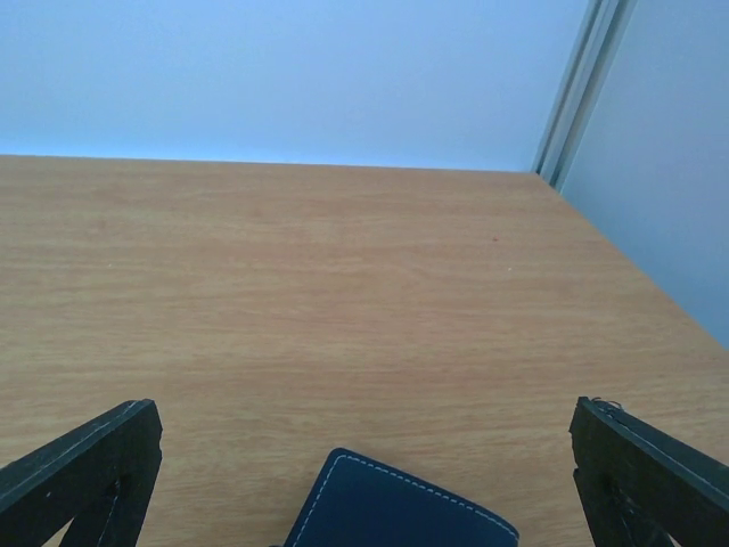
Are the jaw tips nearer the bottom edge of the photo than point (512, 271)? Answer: Yes.
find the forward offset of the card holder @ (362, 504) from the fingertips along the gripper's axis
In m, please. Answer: 0.035 metres along the approach axis.
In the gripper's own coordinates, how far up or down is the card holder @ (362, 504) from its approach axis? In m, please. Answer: The gripper should go 0.072 metres down.
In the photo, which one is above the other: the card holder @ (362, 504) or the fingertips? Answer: The fingertips appear above the card holder @ (362, 504) in the photo.
